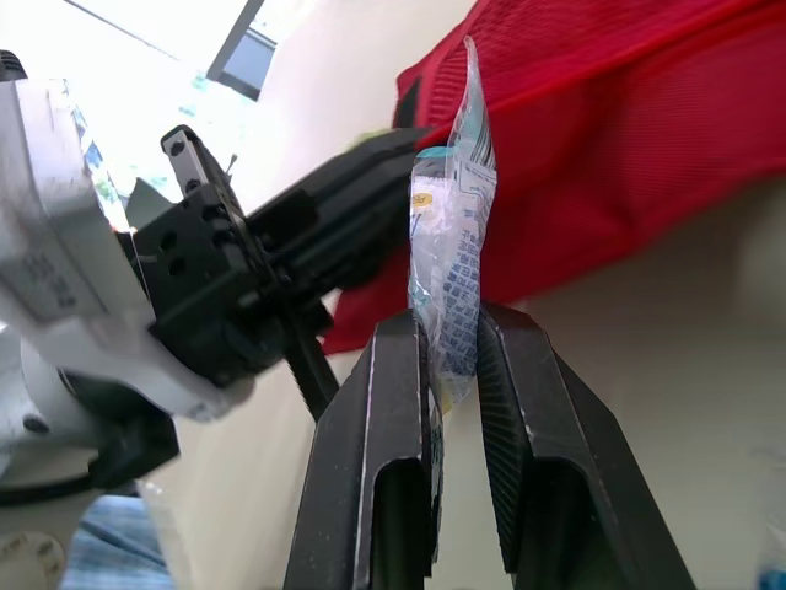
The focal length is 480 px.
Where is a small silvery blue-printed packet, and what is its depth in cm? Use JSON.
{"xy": [455, 177], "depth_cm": 9.1}
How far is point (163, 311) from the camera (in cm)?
13.0
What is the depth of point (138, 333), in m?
0.12
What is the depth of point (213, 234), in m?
0.14
